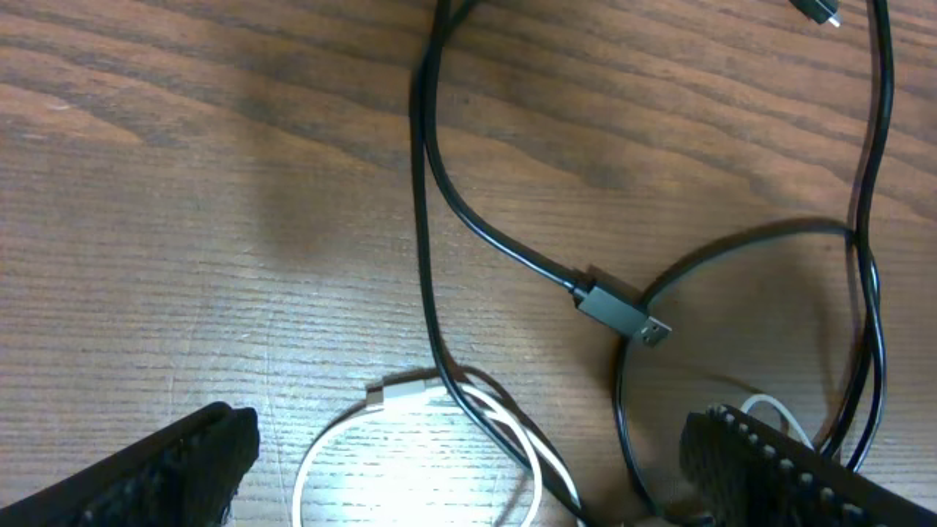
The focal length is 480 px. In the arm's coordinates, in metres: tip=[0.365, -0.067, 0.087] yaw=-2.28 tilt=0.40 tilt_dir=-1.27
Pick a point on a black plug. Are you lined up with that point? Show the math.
Black plug: pixel (622, 306)
Spot straight below the gripper: (415, 322)
Offset right in the picture ≈ 0.083 m
Offset up in the picture ≈ 0.006 m
Picture right, in the arm's axes = (cos(yaw), sin(yaw)) = (cos(-2.28), sin(-2.28)) = (-0.651, -0.759)
Picture up, in the arm's axes = (-sin(yaw), cos(yaw)) = (0.759, -0.651)
Move = offset right × picture right + offset up × picture up = 0.083 × (-0.651, -0.759) + 0.006 × (0.759, -0.651) = (-0.049, -0.067) m
Goal = tip + move = (0.365, -0.067) + (-0.049, -0.067) = (0.316, -0.134) m
Length of the move = √((-0.049)² + (-0.067)²) = 0.083 m
Lined up (within 0.02 m)? 0.083 ≥ 0.02, so no
